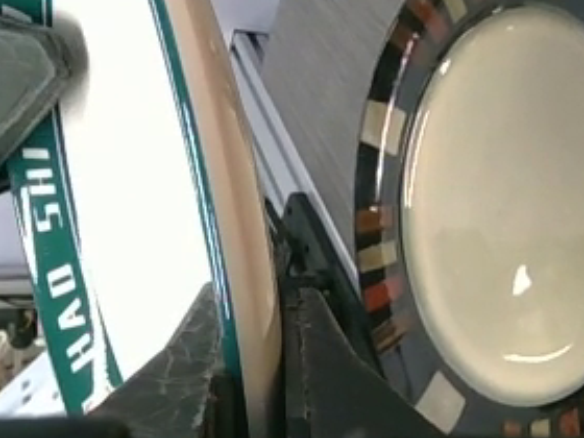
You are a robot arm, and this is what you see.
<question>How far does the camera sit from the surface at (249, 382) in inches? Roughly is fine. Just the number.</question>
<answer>4</answer>
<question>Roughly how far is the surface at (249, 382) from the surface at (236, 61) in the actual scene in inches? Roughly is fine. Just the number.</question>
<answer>25</answer>
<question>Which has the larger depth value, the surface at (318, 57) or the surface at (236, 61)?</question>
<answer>surface at (236, 61)</answer>
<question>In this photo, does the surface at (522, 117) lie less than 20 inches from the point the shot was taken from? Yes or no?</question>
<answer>Yes.</answer>
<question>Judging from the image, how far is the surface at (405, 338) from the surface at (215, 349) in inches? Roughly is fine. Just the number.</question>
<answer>12</answer>
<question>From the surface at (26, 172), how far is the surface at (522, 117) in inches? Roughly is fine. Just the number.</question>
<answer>7</answer>
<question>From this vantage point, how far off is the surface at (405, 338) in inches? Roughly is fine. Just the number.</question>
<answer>16</answer>
